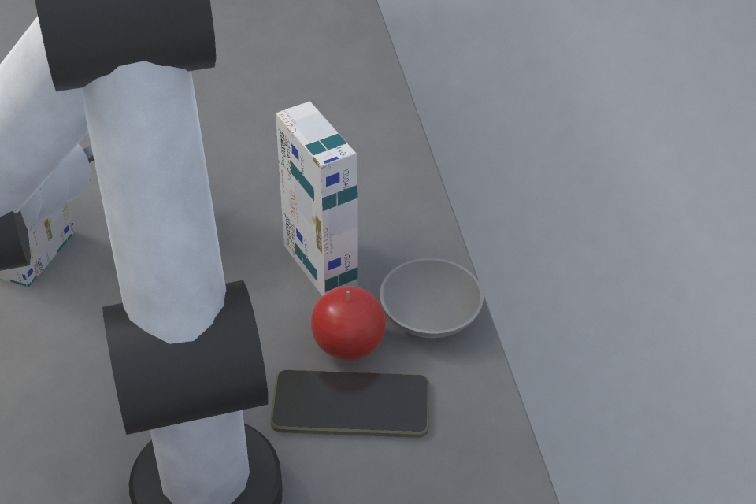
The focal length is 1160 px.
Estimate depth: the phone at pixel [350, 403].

The phone at pixel [350, 403] sits about 1.069 metres away.

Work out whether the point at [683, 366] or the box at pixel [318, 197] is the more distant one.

The point at [683, 366], I'd say.

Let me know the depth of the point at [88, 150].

Around 1.021 metres.

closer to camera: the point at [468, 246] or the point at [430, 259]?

The point at [430, 259], it seems.

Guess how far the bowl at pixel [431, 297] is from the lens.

Depth: 1.172 metres.

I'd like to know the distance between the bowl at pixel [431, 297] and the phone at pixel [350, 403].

I get 0.160 metres.

